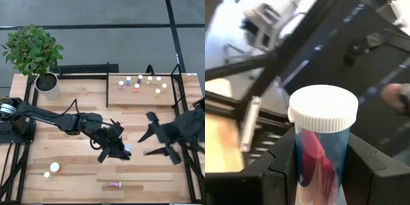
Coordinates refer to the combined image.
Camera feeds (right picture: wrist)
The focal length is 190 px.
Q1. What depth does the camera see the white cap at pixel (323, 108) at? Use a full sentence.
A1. The estimated depth of the white cap at pixel (323, 108) from the camera is 67 millimeters.

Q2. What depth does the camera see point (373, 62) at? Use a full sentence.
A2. The estimated depth of point (373, 62) from the camera is 2232 millimeters.

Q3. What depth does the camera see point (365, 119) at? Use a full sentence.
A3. The estimated depth of point (365, 119) from the camera is 2148 millimeters.

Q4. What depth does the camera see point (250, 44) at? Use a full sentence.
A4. The estimated depth of point (250, 44) from the camera is 2367 millimeters.

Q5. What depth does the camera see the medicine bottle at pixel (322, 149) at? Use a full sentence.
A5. The estimated depth of the medicine bottle at pixel (322, 149) from the camera is 71 millimeters.

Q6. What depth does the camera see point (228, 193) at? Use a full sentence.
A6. The estimated depth of point (228, 193) from the camera is 36 millimeters.

